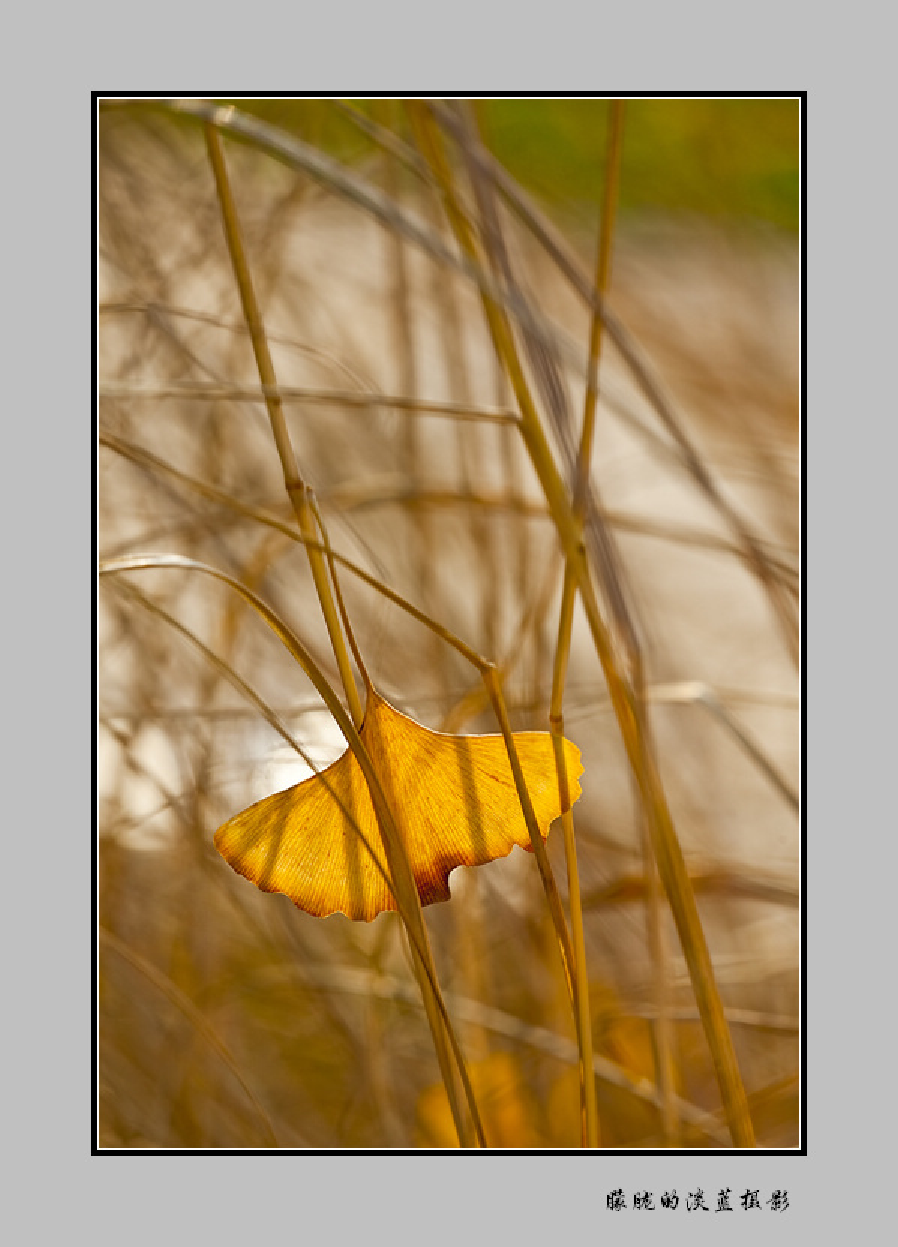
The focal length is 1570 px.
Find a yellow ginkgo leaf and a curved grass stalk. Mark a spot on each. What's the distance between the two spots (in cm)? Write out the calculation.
Yellow ginkgo leaf: at (422, 804), depth ~ 28.9 cm
Curved grass stalk: at (610, 663), depth ~ 29.3 cm
Offset across the image ~ 4.4 cm
Depth offset = 29.3 - 28.9 = 0.4 cm
Distance = sqrt(offset across the image**2 + depth offset**2) = sqrt(4.4**2 + 0.4**2) = 4.4 cm
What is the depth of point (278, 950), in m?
0.368
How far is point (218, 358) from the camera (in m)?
0.365
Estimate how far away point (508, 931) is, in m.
0.363
